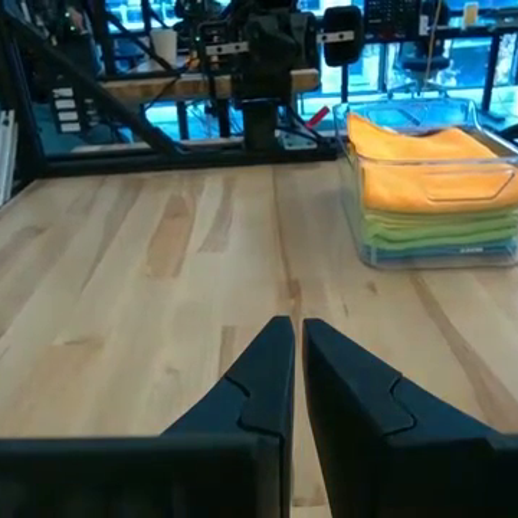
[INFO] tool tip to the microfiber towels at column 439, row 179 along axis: 13.3 in
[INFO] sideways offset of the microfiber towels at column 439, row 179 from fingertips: 5.9 in to the right
